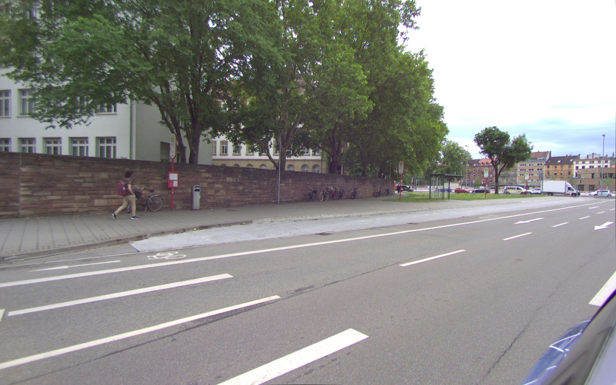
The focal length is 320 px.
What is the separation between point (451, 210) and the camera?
22.3 metres

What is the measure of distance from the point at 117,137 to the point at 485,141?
2085 inches

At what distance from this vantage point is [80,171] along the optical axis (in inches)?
495

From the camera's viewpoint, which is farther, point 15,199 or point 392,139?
point 392,139

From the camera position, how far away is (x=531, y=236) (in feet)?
35.7

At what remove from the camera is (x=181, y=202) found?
1594 cm

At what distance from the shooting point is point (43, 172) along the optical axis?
461 inches

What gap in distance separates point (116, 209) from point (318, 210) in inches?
375

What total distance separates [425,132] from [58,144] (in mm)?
29980

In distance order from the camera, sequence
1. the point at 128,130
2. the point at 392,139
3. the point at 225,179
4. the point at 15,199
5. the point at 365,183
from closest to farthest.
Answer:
the point at 15,199
the point at 225,179
the point at 128,130
the point at 392,139
the point at 365,183

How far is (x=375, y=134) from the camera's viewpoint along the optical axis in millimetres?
30549

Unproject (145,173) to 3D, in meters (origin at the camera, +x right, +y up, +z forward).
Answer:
(-7.21, 0.67, 14.52)

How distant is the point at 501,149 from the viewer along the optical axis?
5063 centimetres

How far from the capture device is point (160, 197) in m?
14.6

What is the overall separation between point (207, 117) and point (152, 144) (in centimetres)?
632

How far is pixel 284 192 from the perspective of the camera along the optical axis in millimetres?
22085

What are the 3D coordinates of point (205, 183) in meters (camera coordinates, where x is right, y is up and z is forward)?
(-5.23, 0.30, 16.92)

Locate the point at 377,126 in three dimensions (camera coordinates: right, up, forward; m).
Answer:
(5.73, 4.69, 24.88)

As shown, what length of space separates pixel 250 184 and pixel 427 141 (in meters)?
19.0

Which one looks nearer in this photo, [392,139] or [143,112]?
[143,112]

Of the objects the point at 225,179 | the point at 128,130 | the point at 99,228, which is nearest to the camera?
the point at 99,228

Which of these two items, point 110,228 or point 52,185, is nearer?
point 110,228

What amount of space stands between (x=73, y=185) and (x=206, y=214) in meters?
5.09
